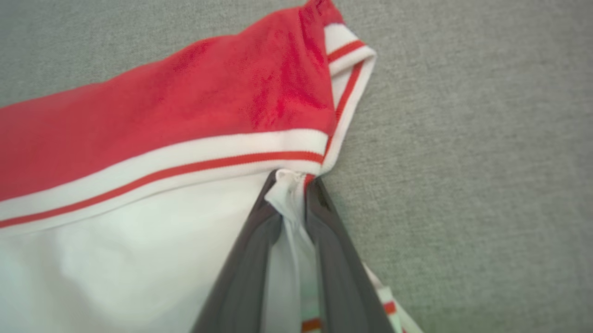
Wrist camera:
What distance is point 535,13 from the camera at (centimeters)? Maybe 9.7 cm.
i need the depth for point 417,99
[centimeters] Point 417,99 sits about 9.5 cm away.
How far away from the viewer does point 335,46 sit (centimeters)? It's about 9.5 cm away.
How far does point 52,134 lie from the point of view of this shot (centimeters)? Roughly 10.7 cm from the viewpoint.
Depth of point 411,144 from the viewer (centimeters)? It's about 9.1 cm away.
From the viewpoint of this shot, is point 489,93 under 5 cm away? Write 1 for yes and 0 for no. 0
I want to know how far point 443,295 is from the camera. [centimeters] Close to 8.0 cm.
